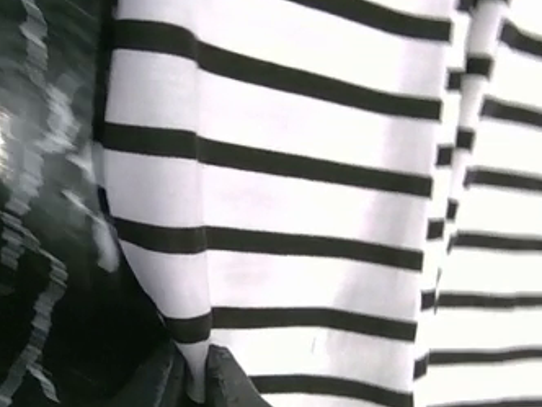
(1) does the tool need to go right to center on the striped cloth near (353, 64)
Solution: yes
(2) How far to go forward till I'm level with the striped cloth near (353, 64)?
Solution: ~5.6 centimetres
